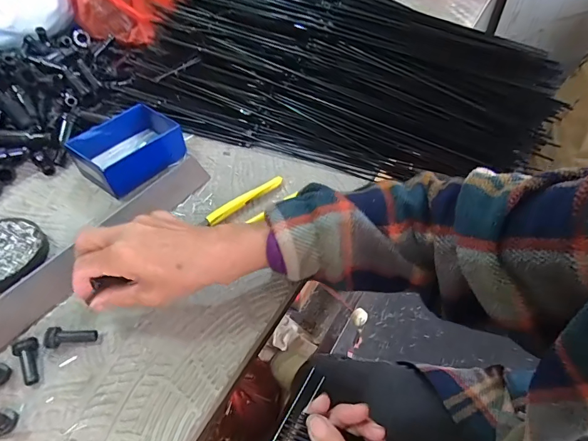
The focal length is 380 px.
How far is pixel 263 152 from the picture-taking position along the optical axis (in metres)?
0.52

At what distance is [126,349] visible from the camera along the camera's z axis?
0.35 m

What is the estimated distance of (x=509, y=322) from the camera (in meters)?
0.29

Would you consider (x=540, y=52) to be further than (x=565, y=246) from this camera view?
Yes

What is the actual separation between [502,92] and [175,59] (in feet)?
1.56

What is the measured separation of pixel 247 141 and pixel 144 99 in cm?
18.2

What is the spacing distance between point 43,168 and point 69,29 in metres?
0.41

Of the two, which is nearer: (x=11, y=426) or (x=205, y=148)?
(x=11, y=426)

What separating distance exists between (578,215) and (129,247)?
0.31 metres

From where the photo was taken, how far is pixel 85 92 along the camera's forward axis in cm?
57.0

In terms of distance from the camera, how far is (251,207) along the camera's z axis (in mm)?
458

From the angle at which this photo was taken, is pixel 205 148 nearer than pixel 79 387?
No

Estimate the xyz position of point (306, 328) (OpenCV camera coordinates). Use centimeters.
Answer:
(4.3, 34.0, 119.8)

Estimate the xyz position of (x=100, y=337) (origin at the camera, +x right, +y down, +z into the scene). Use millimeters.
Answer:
(-171, 105, 355)

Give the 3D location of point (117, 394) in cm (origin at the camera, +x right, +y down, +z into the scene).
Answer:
(-14.2, 14.2, 32.3)

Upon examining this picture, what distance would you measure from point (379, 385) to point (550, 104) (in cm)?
42.4

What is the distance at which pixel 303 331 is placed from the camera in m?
1.18

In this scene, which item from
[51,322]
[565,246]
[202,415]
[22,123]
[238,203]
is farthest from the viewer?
[22,123]

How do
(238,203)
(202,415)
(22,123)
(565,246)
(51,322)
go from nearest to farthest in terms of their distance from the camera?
1. (565,246)
2. (202,415)
3. (51,322)
4. (238,203)
5. (22,123)

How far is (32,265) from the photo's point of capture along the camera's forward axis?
403 mm

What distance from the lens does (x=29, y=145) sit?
496 mm

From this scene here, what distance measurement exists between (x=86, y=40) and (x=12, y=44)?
10.5 cm

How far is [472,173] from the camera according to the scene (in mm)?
317
